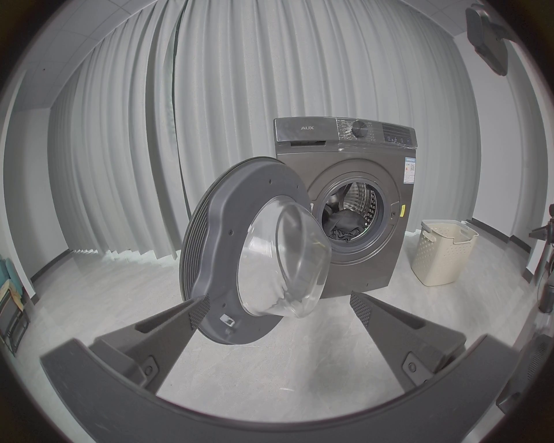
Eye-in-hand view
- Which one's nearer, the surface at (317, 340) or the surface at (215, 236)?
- the surface at (215, 236)
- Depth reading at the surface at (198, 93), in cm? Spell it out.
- seventy-nine centimetres
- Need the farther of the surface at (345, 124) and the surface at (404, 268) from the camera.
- the surface at (404, 268)
